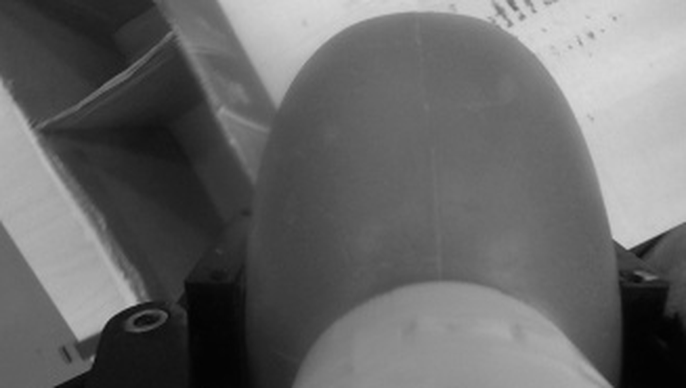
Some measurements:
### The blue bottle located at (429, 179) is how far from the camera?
7.2 cm

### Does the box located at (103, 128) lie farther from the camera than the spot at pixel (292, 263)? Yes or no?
yes

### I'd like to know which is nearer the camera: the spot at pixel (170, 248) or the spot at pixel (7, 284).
the spot at pixel (170, 248)

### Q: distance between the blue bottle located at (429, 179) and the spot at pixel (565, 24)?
37.6 cm

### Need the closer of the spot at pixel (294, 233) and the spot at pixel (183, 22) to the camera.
the spot at pixel (294, 233)

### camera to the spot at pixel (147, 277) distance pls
27.9 cm

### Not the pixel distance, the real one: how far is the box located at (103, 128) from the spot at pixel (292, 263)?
28.5 cm

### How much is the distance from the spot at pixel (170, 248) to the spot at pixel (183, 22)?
14.9 cm

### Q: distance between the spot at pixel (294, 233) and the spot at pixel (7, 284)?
145.5 cm

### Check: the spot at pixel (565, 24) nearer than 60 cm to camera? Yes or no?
yes

